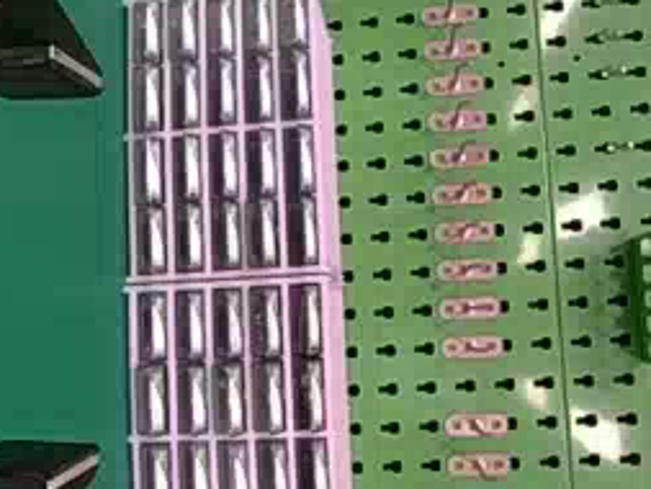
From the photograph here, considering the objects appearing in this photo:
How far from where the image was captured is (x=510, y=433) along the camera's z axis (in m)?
0.68

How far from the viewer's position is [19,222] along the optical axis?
456mm

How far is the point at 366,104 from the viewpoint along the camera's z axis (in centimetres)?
76.3

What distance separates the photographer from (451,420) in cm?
69.4

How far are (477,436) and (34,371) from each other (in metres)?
0.51

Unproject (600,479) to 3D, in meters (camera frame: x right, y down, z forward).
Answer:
(0.344, 0.294, 0.659)

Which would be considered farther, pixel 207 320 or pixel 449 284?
pixel 449 284

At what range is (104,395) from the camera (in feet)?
1.82

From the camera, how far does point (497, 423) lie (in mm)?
684

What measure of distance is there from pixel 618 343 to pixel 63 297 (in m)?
0.64

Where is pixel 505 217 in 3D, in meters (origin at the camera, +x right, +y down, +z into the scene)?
(0.236, -0.035, 0.717)

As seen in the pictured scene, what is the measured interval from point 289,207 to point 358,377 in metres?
0.26

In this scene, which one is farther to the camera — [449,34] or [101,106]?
[449,34]

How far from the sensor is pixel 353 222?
74.5cm

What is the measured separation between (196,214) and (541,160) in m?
0.44

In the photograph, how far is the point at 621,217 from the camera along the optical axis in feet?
2.28

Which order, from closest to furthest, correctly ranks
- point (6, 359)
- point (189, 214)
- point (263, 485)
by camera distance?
1. point (6, 359)
2. point (263, 485)
3. point (189, 214)

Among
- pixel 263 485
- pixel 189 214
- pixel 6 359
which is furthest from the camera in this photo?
pixel 189 214

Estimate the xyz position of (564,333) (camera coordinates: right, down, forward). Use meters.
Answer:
(0.306, 0.113, 0.688)

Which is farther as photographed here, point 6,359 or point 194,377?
point 194,377

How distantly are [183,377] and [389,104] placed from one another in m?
0.44

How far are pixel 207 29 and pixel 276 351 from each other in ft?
1.20

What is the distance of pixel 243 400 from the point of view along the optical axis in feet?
1.89
